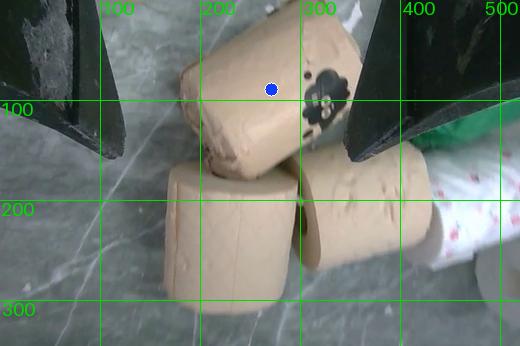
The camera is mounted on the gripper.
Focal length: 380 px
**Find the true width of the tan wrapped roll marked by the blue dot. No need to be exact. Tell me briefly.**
13 cm

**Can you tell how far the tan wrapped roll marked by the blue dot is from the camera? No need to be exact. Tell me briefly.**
26 cm or so.

